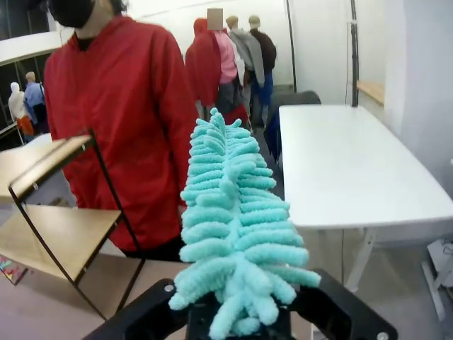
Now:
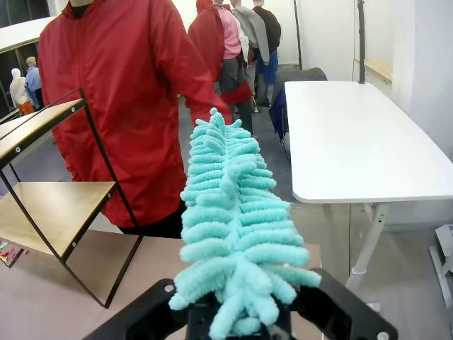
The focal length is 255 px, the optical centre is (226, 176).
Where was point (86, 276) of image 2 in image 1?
[93, 296]
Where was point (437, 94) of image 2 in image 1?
[428, 115]
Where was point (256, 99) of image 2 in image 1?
[251, 120]
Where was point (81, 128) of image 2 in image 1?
[85, 157]
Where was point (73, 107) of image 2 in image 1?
[83, 145]
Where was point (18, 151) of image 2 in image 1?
[36, 189]
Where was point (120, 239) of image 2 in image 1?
[123, 261]
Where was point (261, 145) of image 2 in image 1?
hidden
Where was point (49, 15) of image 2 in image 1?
[48, 30]
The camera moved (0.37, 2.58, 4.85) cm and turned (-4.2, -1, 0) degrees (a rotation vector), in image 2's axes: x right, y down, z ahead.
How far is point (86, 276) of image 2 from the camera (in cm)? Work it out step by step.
Match in image 1: (93, 296)
Lens distortion: too large to triangulate
Estimated depth ≈ 48.5 cm
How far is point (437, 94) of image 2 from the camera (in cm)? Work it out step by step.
Match in image 1: (428, 115)
Lens distortion: too large to triangulate
Estimated depth ≈ 97.6 cm
